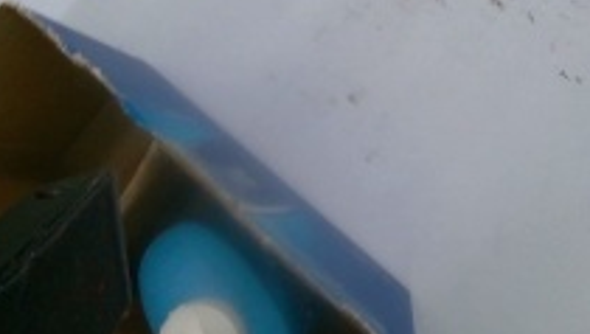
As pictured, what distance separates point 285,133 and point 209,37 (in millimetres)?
84

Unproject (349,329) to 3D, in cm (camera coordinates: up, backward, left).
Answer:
(-10.7, -40.3, -3.7)

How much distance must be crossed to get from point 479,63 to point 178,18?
20.8cm

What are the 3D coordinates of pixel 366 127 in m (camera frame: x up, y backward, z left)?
(0.027, -0.412, -0.049)

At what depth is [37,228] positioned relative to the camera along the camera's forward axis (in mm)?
79

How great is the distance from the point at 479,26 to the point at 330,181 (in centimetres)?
14.5

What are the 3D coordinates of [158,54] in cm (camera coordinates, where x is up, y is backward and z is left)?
(7.8, -42.9, 9.4)

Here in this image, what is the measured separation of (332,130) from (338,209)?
0.054 meters

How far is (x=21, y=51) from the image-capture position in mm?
319

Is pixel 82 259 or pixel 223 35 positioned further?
pixel 223 35

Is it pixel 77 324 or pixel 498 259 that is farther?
pixel 498 259

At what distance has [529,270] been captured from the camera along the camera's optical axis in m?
0.401

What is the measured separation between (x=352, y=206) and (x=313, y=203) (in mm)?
27

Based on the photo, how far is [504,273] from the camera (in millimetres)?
403

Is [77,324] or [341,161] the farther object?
[341,161]

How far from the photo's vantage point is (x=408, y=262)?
0.411m

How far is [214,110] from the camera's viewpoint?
0.423 m

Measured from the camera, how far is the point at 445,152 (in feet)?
1.333

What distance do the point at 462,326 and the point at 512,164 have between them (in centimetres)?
11.5

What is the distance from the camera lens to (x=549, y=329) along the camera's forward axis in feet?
1.312

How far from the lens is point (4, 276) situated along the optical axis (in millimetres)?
70
